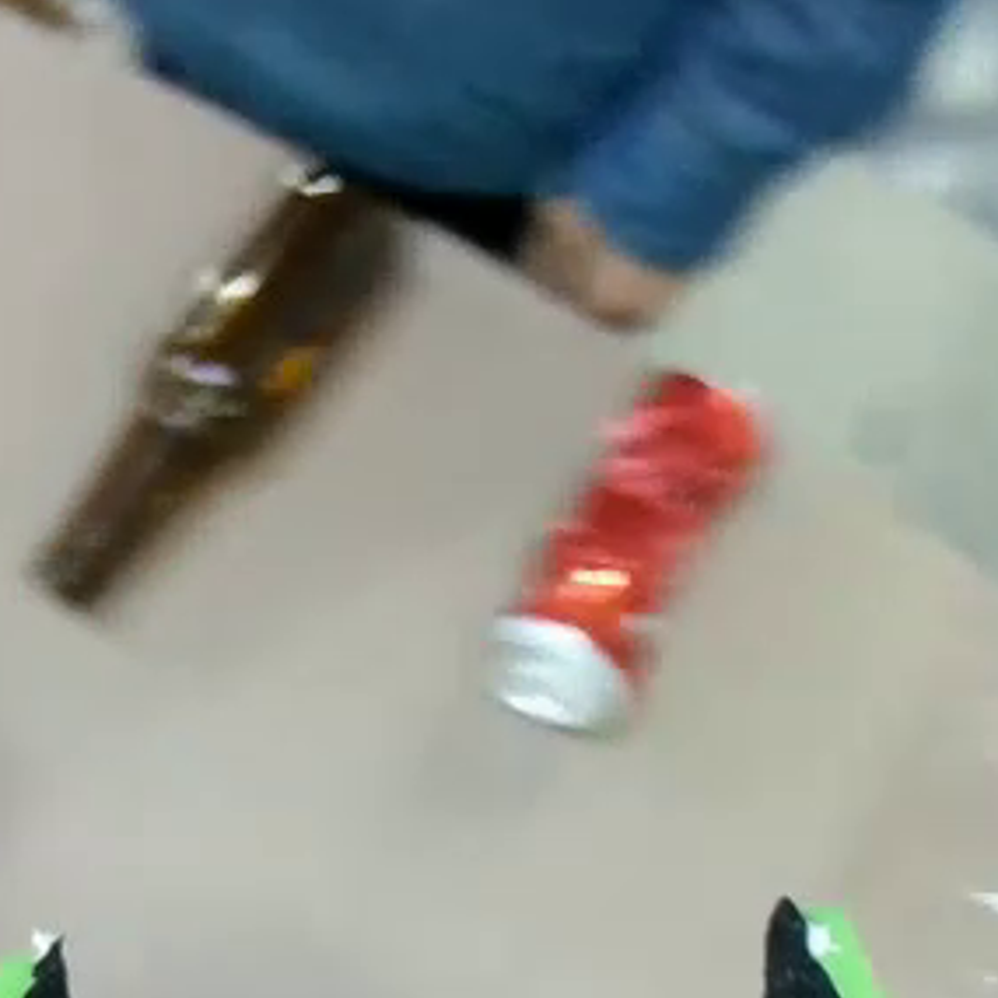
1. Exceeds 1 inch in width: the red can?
Yes.
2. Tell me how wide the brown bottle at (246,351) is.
2.0 inches.
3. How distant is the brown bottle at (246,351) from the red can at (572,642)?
6.3 inches.
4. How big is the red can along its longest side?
5.4 inches.
